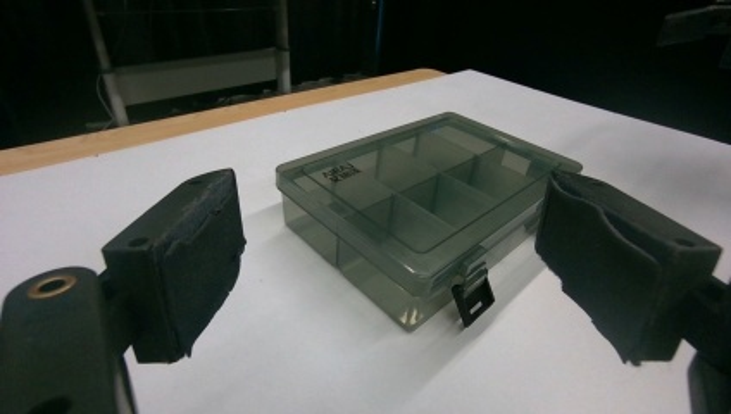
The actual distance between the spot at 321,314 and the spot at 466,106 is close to 16.4 inches.
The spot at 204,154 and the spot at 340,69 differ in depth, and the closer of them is the spot at 204,154.
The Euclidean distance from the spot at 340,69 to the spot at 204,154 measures 81.5 inches.
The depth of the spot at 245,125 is 16.3 inches.
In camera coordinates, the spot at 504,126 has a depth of 18.8 inches.
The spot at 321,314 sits 8.4 inches from the camera.
